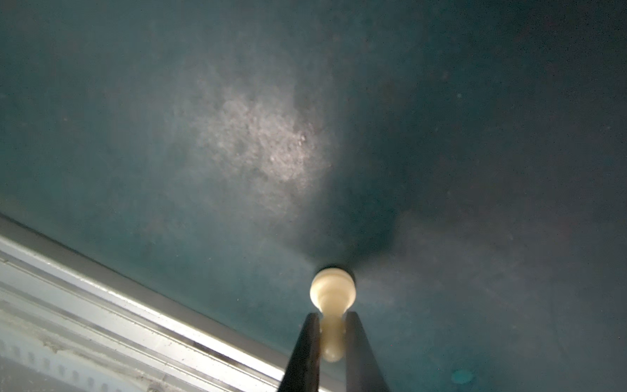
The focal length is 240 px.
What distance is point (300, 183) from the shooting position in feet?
0.329

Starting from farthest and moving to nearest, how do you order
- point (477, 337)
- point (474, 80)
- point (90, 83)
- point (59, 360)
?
point (59, 360), point (477, 337), point (90, 83), point (474, 80)

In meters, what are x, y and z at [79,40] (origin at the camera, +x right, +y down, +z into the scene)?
(-0.087, -0.054, 0.092)

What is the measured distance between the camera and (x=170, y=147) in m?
0.104

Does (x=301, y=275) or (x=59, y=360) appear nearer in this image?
(x=301, y=275)

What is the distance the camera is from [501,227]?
92 mm

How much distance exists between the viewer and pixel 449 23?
6.9 cm

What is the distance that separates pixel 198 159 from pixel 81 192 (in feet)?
0.234

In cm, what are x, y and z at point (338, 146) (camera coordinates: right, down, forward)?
(1.0, -1.8, 9.1)

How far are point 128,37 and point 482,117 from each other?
0.128m

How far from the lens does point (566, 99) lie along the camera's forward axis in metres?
0.071

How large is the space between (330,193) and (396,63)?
5.0 centimetres

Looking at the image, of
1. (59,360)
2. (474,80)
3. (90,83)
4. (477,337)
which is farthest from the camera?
(59,360)

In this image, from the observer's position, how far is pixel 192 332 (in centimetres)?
15.0

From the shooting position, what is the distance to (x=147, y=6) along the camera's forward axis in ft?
0.272

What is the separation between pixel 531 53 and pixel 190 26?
0.361 feet

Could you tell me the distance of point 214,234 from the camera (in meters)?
0.121

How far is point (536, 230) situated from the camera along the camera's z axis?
9.0cm

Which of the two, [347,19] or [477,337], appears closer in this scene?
[347,19]

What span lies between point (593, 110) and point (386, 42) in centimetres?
7.0

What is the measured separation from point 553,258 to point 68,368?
31.3 cm

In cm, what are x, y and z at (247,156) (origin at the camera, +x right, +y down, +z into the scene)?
(-2.7, -1.5, 9.9)

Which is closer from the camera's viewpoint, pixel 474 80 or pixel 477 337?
pixel 474 80
